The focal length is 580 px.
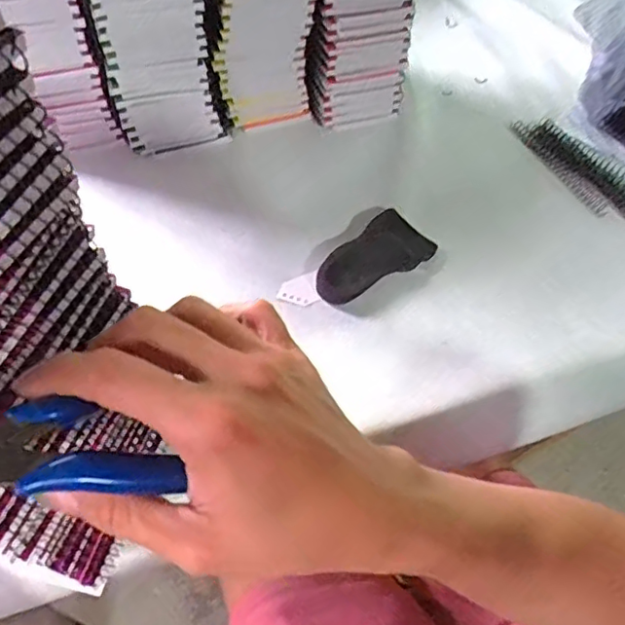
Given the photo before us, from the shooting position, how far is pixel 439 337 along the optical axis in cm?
46.1

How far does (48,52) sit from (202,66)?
0.423 feet

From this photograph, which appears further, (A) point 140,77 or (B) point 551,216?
(B) point 551,216

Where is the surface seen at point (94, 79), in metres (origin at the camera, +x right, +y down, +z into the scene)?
(-0.197, -0.211, 0.529)

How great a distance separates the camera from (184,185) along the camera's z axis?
21.87 inches

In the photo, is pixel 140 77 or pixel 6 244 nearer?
pixel 6 244

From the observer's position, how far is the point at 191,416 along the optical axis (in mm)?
182

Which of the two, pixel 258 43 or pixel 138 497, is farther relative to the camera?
pixel 258 43

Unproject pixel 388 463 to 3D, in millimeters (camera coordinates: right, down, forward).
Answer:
(29, 58, 224)

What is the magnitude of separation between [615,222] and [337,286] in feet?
1.00

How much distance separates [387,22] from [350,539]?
0.52 metres

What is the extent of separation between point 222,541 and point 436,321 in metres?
0.32

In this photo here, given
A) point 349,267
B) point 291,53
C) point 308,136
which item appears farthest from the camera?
point 308,136

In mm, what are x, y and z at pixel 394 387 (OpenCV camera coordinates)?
(62, 57, 438)

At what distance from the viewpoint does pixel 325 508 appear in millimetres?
194

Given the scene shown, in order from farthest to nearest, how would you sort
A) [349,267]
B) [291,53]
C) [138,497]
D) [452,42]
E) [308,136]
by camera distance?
[452,42], [308,136], [291,53], [349,267], [138,497]

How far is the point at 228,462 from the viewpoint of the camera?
0.18 metres

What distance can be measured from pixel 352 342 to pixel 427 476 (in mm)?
232

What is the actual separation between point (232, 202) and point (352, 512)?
1.332 feet

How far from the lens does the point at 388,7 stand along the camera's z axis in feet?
1.82

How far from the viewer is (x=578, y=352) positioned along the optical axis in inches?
28.49

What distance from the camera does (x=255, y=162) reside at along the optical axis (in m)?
0.59

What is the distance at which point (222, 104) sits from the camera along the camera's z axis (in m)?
0.57
